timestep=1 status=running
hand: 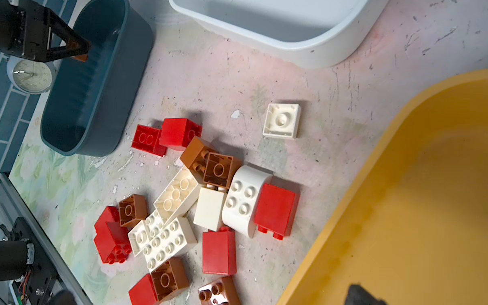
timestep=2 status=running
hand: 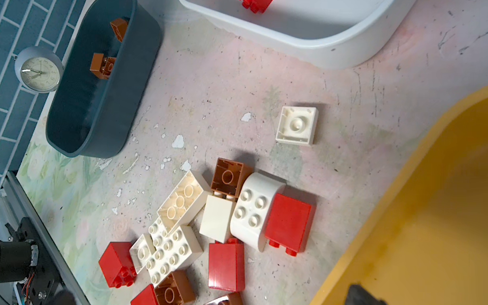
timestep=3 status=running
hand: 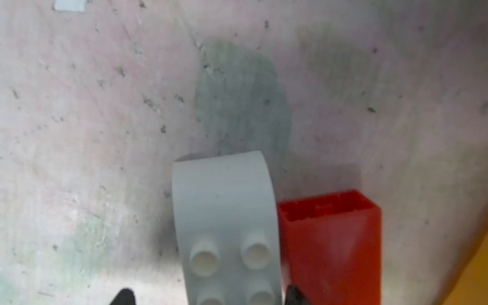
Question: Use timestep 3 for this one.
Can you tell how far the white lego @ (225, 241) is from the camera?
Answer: 8.3 centimeters

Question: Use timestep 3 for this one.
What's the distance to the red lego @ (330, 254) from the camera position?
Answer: 9.8 centimeters

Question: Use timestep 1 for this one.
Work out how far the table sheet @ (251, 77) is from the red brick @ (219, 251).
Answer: 18.5 centimeters

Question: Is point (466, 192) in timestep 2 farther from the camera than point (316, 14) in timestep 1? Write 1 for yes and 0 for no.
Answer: 0

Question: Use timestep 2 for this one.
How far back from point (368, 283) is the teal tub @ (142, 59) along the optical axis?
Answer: 16.6 centimeters

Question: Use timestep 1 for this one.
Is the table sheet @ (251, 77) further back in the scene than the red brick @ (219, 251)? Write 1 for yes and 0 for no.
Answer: 1

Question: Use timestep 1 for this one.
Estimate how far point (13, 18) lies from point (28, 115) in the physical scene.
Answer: 47.0 centimeters

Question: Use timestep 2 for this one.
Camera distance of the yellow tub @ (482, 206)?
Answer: 19.7 centimeters

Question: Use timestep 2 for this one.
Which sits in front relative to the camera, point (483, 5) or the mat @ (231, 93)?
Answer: Point (483, 5)

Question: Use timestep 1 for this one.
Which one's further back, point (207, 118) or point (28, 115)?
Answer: Point (28, 115)

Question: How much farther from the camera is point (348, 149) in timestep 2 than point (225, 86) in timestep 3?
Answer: 15.2 centimeters

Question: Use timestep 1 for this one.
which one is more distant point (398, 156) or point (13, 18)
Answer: Point (13, 18)

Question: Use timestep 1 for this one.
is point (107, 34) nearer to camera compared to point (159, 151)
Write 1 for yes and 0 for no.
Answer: 0

